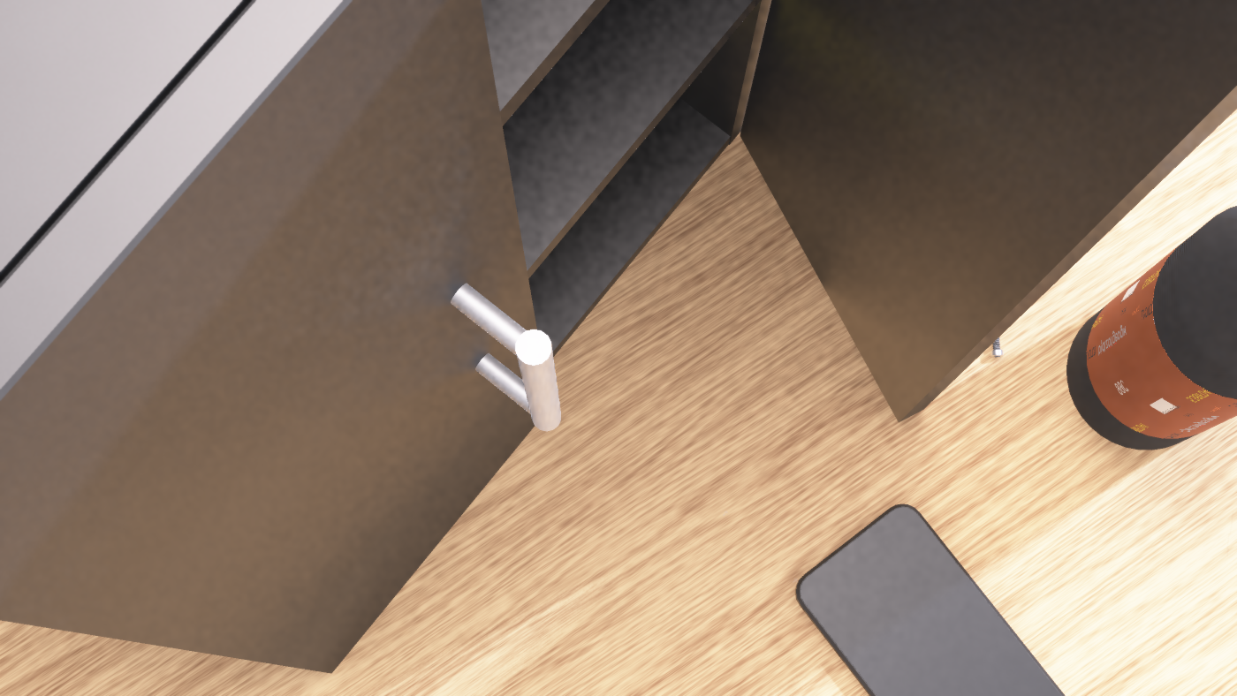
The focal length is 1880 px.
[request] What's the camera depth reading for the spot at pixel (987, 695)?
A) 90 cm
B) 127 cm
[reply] A
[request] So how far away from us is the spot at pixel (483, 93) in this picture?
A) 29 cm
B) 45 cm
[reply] B
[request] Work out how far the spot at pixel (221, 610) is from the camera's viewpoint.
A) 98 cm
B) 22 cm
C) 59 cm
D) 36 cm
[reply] C
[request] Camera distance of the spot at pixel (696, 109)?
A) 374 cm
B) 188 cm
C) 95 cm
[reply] C
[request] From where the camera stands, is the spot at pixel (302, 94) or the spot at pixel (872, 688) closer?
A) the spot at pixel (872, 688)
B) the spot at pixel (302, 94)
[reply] B
